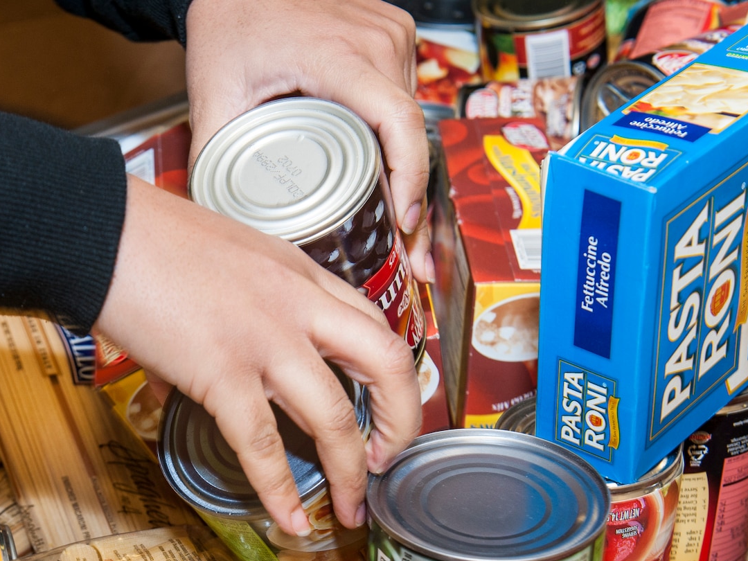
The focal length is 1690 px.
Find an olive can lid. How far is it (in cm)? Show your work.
Location: (489, 499)
Edge pixels: (367, 493), (605, 504)
Size in pixels = √((605 − 367)² + (504 − 493)²) = 238 px
True size ≈ 8.1 cm
Depth = focal length × true size / size in pixels = 1690 × 8.1 / 238 = 57.5 cm
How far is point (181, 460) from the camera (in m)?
0.634
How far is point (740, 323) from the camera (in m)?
0.623
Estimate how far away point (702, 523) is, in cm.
65.6
